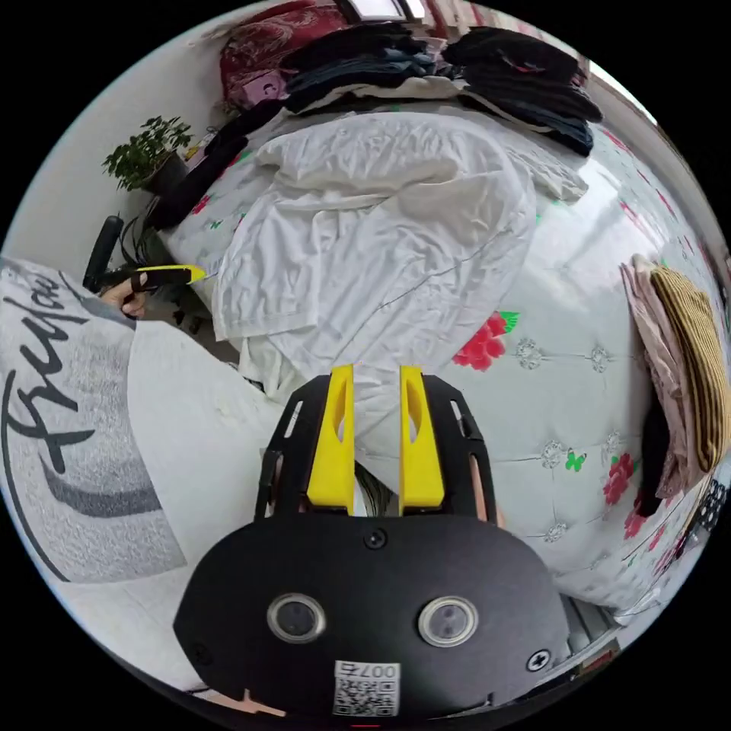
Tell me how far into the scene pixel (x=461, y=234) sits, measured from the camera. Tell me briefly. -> Seen from the camera, pixel (x=461, y=234) lies at a depth of 21.9 cm.
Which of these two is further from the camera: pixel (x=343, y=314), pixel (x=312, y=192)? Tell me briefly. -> Seen from the camera, of pixel (x=343, y=314) and pixel (x=312, y=192) the further one is pixel (x=312, y=192).
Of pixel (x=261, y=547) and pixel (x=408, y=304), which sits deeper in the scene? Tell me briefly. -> As for pixel (x=261, y=547) and pixel (x=408, y=304), the farther away is pixel (x=408, y=304).
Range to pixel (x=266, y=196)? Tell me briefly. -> Pixel (x=266, y=196) lies at roughly 29.5 cm from the camera.
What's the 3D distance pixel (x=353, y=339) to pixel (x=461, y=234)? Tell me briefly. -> Going straight from pixel (x=353, y=339) to pixel (x=461, y=234) covers 19.1 cm.
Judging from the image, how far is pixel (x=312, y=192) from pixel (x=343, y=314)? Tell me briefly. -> The direct distance between pixel (x=312, y=192) and pixel (x=343, y=314) works out to 25.0 cm.
